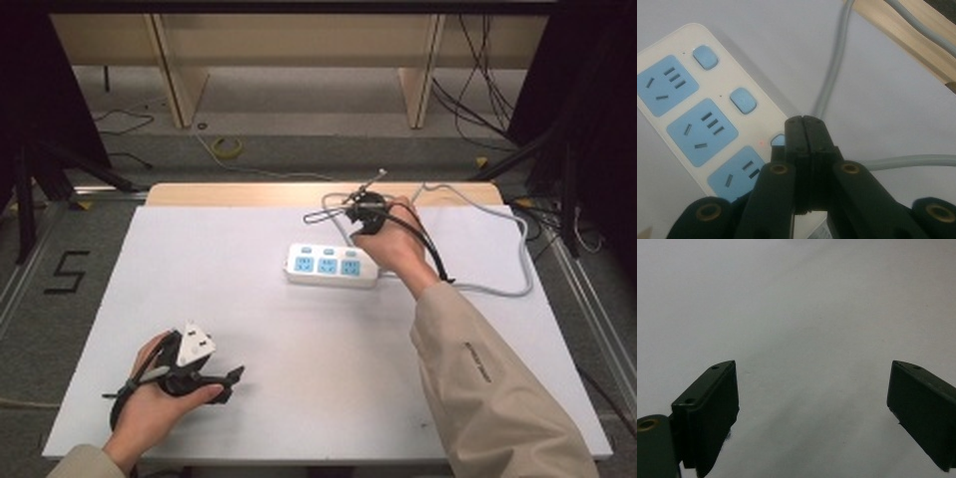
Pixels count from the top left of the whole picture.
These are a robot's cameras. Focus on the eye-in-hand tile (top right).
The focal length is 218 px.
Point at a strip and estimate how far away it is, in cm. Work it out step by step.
Pixel: (684, 106)
Endpoints: (666, 143), (749, 76)
Span in pixels = √((749 − 666)² + (143 − 76)²) = 107 px
Physical span ≈ 7.0 cm
Distance from the camera = focal length × physical span / span in pixels = 218 × 7.0 / 107 = 14.3 cm
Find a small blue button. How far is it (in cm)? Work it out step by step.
Pixel: (743, 100)
Endpoints: (734, 90), (752, 110)
Span in pixels = √((752 − 734)² + (110 − 90)²) = 27 px
Physical span ≈ 1.9 cm
Distance from the camera = focal length × physical span / span in pixels = 218 × 1.9 / 27 = 15.3 cm
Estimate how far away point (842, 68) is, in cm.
19.8
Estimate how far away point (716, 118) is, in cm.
14.4
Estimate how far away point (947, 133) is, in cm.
19.3
